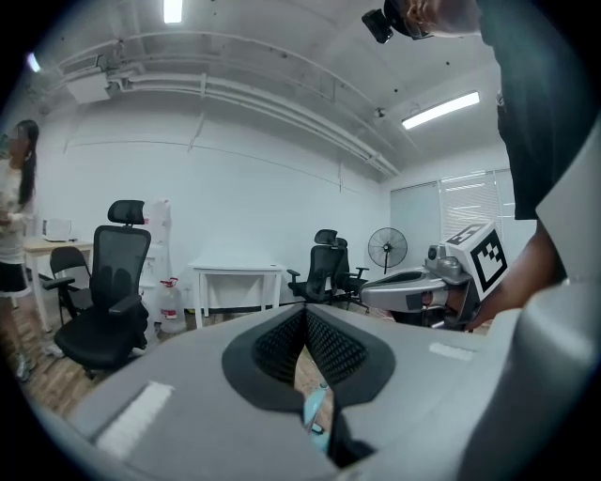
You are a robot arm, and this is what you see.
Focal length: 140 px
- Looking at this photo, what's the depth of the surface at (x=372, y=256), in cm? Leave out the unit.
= 253.4
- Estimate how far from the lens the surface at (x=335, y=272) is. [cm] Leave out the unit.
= 164.9
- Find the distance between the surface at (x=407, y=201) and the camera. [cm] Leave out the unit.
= 233.9
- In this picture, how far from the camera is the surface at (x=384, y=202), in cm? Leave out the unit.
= 276.9
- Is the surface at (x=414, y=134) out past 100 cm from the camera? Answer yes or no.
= yes
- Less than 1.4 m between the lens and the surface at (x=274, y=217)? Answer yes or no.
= no
